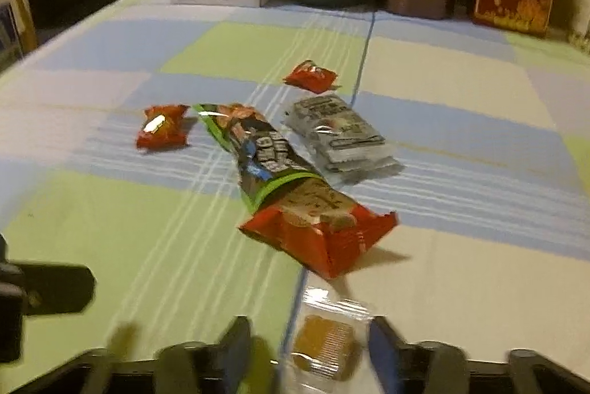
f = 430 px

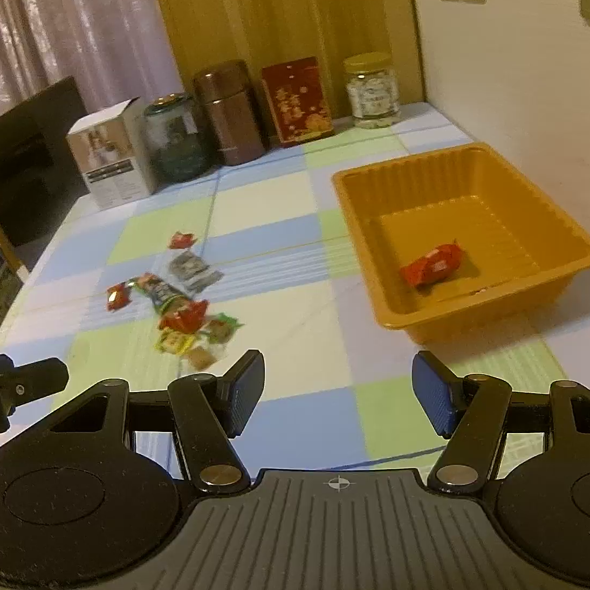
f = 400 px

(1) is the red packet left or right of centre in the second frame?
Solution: Right
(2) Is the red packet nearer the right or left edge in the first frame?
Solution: Left
